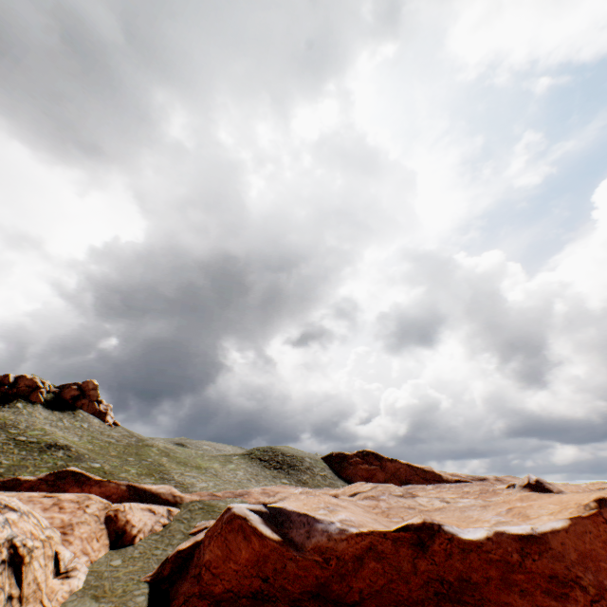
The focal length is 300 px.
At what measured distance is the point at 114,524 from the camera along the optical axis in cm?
2377

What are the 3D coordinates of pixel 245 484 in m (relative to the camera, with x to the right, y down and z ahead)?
(-8.58, 26.57, 44.62)

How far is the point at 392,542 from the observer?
50.2ft

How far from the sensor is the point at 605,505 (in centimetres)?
1504

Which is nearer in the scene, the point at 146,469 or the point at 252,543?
the point at 252,543

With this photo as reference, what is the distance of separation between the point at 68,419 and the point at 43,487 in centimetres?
3295

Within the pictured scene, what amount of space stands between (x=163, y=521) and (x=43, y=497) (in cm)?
952

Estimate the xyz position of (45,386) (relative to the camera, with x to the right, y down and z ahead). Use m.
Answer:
(-50.24, 16.13, 59.00)

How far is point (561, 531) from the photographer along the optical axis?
543 inches

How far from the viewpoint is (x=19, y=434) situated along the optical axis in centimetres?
4288

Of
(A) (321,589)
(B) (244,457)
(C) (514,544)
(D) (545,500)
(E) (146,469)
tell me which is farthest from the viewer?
(B) (244,457)

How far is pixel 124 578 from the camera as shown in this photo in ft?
63.4

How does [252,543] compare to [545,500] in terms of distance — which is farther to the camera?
[545,500]

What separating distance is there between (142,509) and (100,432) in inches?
1463

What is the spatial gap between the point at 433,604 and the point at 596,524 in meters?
8.57

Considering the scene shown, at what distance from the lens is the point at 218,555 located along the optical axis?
16766 millimetres

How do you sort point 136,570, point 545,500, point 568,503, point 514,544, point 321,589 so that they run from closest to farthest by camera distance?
point 514,544 < point 321,589 < point 568,503 < point 545,500 < point 136,570

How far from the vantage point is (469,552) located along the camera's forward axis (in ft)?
46.7

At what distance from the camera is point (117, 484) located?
29344 mm

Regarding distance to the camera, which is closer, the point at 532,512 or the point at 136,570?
the point at 532,512

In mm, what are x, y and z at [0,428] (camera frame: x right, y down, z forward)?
(-43214, 17786, 43281)

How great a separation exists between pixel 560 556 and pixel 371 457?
50616mm

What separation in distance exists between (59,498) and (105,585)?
8800mm
